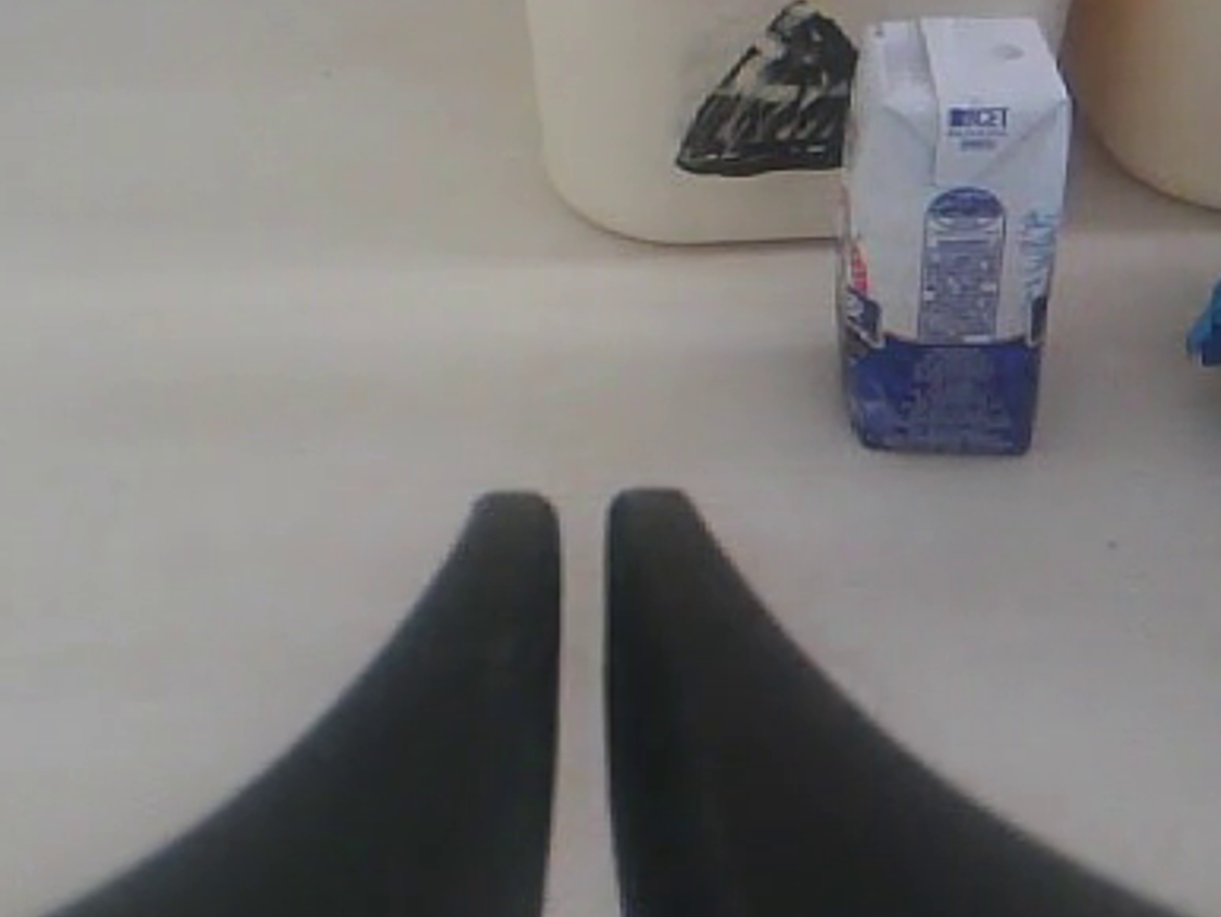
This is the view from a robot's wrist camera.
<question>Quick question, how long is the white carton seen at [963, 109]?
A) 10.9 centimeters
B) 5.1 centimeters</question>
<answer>A)</answer>
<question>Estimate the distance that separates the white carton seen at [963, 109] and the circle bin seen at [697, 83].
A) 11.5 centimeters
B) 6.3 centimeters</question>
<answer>A)</answer>
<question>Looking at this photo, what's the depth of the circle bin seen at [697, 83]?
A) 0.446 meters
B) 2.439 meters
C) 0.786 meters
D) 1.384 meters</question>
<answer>A)</answer>
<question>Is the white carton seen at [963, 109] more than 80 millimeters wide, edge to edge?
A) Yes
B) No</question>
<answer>B)</answer>
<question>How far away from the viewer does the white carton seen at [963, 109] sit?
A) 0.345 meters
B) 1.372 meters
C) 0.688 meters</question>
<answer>A)</answer>
